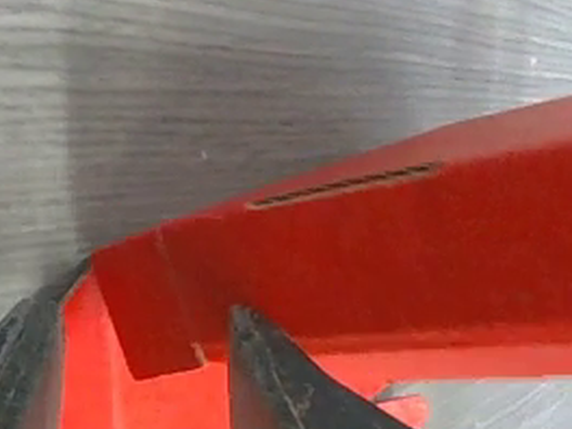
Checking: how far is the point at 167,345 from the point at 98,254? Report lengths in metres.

Best guess: 0.024 metres.

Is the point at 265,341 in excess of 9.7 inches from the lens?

No.

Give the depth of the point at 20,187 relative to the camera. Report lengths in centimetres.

It's roughly 15.9 centimetres from the lens.

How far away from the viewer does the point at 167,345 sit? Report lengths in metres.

0.164 metres.

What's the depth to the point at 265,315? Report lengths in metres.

Roughly 0.149 metres.

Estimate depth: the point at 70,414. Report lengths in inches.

Its depth is about 6.8 inches.

